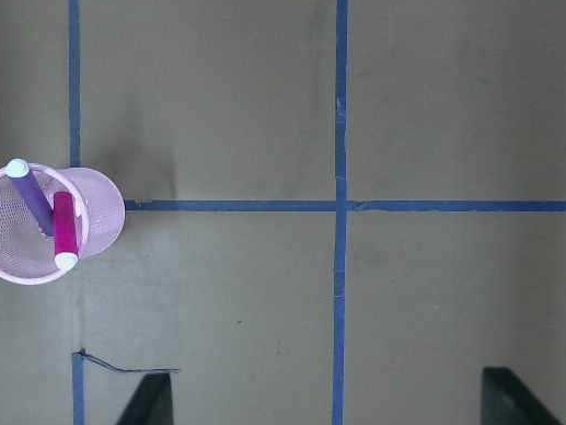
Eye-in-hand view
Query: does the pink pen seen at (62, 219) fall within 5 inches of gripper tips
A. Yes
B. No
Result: B
